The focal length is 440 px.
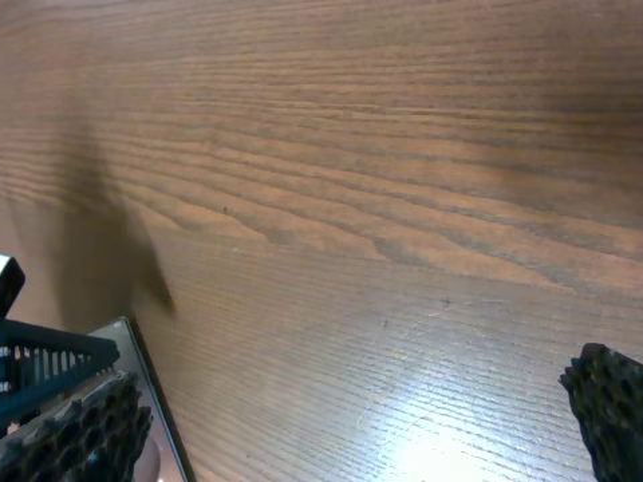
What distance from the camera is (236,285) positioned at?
31.1cm

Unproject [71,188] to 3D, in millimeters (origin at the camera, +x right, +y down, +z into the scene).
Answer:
(-237, -50, 420)

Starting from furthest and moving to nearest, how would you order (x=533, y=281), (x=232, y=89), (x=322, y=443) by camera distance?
(x=232, y=89)
(x=322, y=443)
(x=533, y=281)

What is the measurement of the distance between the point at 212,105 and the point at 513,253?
9.69 inches

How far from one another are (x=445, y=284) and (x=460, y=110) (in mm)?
99

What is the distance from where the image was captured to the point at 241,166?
1.048 ft

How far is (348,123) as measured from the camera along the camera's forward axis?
27.9 centimetres

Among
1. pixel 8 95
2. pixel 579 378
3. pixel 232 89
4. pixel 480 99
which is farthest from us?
pixel 8 95

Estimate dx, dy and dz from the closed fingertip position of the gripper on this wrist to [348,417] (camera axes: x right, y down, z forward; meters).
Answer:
(0.013, 0.071, 0.165)

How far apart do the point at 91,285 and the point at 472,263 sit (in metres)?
0.326

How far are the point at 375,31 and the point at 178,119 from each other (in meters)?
0.175

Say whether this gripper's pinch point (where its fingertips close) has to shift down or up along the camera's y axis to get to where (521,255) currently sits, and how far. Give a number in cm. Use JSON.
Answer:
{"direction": "up", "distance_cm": 2.7}

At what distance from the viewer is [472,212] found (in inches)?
9.28

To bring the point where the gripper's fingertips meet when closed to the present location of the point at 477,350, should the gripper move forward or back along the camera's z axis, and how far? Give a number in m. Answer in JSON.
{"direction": "forward", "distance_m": 0.133}

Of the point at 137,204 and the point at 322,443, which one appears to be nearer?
the point at 322,443

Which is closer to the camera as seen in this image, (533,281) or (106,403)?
(106,403)

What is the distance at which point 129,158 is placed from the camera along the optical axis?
1.256 feet

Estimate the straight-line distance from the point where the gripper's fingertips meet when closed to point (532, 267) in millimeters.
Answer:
163

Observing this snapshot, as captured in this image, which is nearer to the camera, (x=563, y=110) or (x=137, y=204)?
(x=563, y=110)

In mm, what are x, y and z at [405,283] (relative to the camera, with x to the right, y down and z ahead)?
(49, 24, 251)

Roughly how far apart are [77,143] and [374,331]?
34.5 centimetres

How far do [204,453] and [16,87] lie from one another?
446 mm

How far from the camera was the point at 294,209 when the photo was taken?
0.962ft

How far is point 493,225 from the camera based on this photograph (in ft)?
0.753

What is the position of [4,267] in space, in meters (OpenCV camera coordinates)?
(-0.227, 0.019, 0.319)

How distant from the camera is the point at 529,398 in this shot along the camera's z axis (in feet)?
0.699

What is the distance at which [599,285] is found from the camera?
0.203 metres
